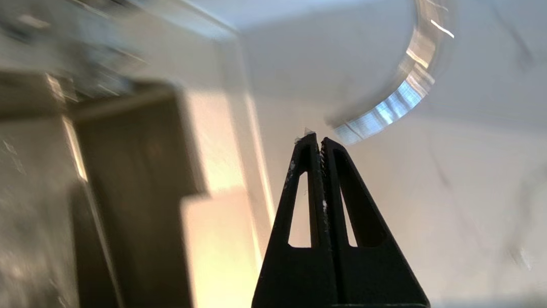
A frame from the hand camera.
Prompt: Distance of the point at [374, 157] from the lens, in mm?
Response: Around 634mm.

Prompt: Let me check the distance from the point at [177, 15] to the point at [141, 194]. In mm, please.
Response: Around 306mm.

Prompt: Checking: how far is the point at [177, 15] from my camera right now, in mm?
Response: Roughly 573mm.

